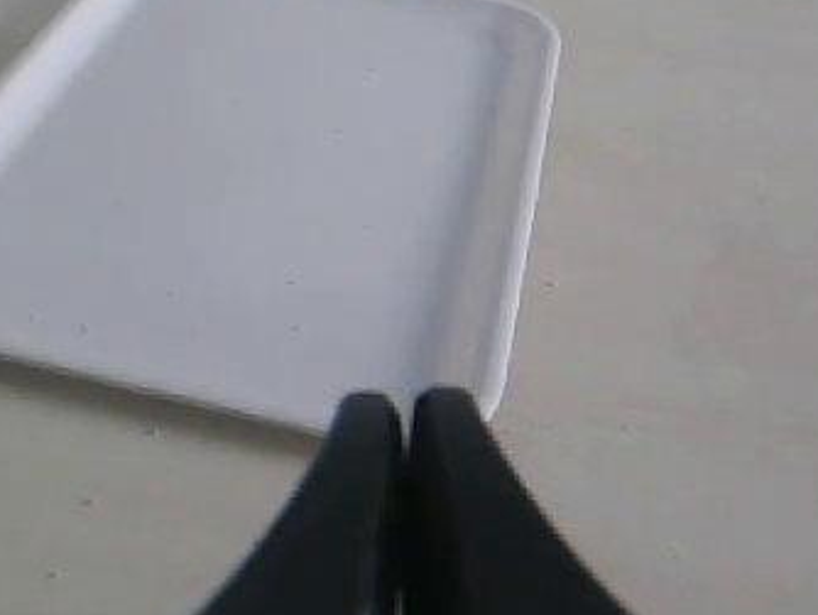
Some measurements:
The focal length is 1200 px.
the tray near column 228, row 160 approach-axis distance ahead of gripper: 0.30 metres
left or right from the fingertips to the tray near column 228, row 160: left
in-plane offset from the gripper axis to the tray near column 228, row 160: 0.06 metres left, 0.08 metres down
